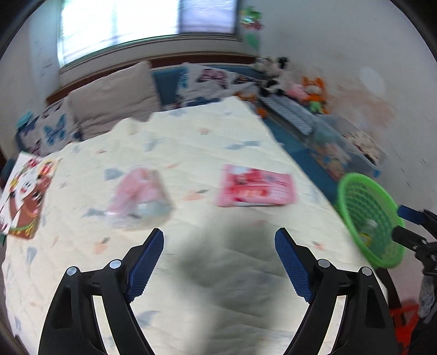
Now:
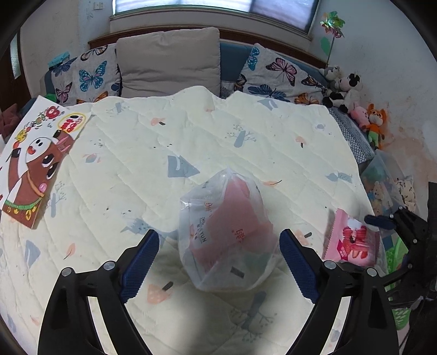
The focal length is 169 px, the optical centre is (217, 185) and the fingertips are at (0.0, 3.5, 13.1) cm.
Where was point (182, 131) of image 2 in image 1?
[115, 152]
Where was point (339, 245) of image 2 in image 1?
[226, 190]
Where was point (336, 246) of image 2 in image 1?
[225, 191]
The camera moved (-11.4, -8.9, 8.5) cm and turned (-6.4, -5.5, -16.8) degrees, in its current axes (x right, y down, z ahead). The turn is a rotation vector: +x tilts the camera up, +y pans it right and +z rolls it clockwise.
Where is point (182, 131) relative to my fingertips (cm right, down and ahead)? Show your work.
Same point in image 1: (115, 152)
Lens distortion: too large to triangulate
Depth ≈ 26.0 cm
Right of the camera ≈ -5.8 cm
Down from the camera ≈ -8.9 cm
Offset = (right, down, depth) - fingertips = (-5.8, -8.9, 26.0) - (0.0, 3.5, 13.1) = (-5.8, -12.4, 12.9) cm
Between the fingers? no
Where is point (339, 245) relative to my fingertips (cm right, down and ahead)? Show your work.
Same point in image 1: (226, 190)
Lens distortion: too large to triangulate
Depth ≈ 16.5 cm
Right of the camera ≈ 15.6 cm
Down from the camera ≈ 7.7 cm
Offset = (right, down, depth) - fingertips = (15.6, 7.7, 16.5) - (0.0, 3.5, 13.1) = (15.6, 4.2, 3.4) cm
Between the fingers? no
